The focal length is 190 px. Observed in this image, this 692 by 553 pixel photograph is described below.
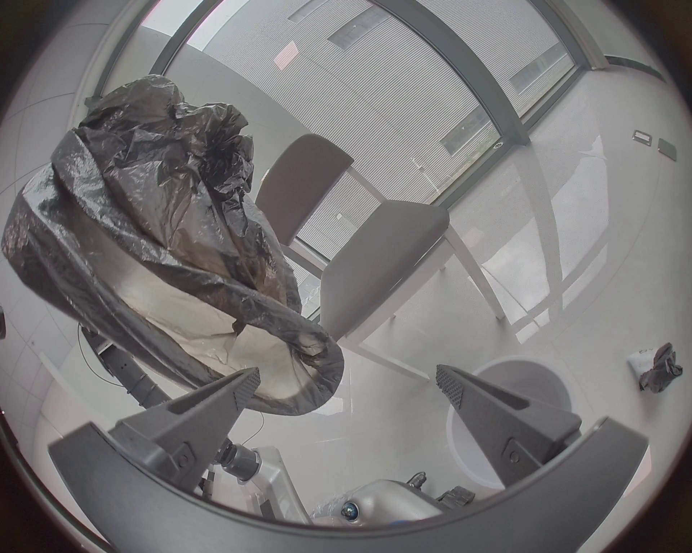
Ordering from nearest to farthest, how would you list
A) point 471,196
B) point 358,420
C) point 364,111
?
point 358,420 → point 364,111 → point 471,196

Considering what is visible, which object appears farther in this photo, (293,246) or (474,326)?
(293,246)

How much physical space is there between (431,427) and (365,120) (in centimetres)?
136.1

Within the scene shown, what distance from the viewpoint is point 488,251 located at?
2.129 ft

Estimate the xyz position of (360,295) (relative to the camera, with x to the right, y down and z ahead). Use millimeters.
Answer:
(30, 36, 373)

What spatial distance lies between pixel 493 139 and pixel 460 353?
126.8cm

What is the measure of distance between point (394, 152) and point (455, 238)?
83.8 centimetres

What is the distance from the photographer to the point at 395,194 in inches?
40.84

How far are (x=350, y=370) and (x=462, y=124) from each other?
1537 mm

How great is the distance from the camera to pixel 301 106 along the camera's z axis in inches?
29.89

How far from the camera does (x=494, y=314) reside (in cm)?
50.6

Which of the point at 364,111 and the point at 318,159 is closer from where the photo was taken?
the point at 318,159

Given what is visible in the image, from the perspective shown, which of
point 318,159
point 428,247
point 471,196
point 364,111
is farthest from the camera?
point 471,196

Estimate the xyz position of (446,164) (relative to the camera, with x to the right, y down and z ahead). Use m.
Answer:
(0.599, -0.673, 0.924)

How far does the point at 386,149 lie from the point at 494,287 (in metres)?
0.872

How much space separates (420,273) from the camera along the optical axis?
0.363 metres

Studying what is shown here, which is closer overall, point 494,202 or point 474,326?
point 474,326

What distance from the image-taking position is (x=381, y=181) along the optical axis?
998 millimetres

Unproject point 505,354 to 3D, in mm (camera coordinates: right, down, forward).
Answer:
(467, 227, 416)

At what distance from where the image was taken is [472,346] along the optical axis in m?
0.517

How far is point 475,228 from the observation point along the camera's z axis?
765 mm

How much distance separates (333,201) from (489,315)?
3.155 feet

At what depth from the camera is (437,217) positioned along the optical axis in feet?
1.034
